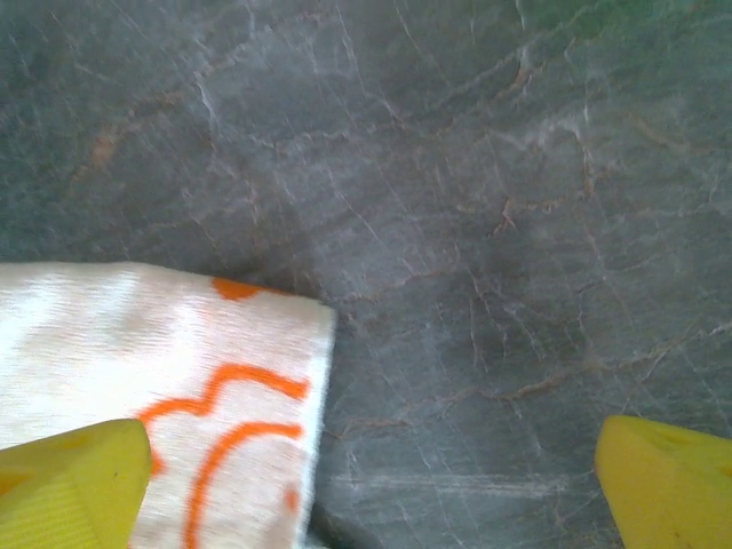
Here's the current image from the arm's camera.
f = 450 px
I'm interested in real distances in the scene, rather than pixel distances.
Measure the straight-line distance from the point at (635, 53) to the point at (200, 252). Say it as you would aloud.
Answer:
one hundred ninety-three millimetres
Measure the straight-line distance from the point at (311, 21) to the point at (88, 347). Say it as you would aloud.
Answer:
one hundred sixty-five millimetres
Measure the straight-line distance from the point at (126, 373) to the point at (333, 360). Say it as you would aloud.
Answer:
eighty-seven millimetres
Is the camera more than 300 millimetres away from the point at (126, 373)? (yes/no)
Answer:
no
